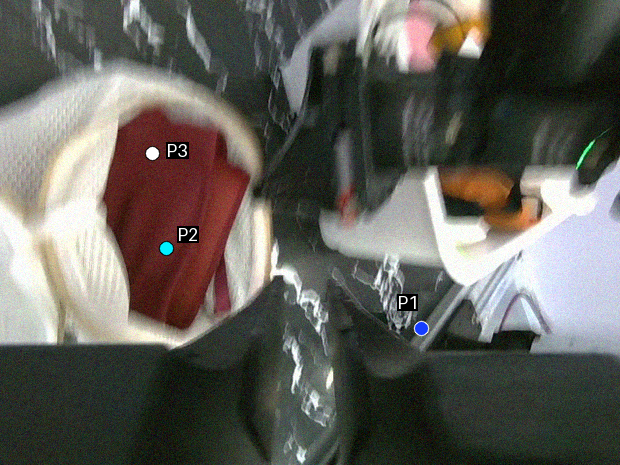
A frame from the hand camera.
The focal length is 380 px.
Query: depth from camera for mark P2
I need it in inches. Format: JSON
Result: {"estimate_in": 10}
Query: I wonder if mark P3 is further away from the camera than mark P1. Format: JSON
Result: {"estimate": false}
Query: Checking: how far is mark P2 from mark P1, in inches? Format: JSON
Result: {"estimate_in": 16}
